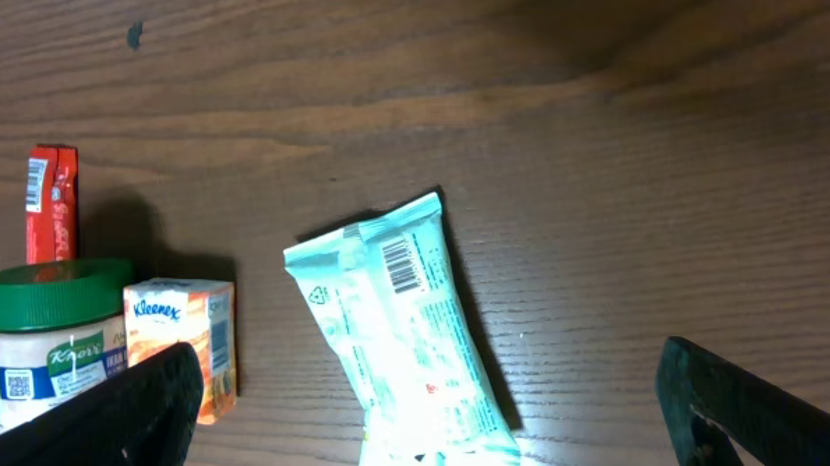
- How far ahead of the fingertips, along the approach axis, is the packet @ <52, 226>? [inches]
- About 6.7 in along the axis.
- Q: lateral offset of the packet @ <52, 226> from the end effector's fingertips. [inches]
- About 8.9 in to the left.
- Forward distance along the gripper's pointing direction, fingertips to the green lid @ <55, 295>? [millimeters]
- About 113 mm.
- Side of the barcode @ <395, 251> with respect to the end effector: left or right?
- Left!
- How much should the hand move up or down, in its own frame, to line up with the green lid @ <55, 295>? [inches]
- Move 2.2 in down.
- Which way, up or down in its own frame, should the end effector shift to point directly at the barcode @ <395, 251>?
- You'd move down.
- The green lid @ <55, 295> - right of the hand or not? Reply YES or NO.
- NO
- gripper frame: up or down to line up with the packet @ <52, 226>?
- It's down in the gripper's frame.
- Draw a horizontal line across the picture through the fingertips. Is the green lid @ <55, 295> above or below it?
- The green lid @ <55, 295> appears above the fingertips in the picture.
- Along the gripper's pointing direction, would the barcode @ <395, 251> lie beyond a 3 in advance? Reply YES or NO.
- YES
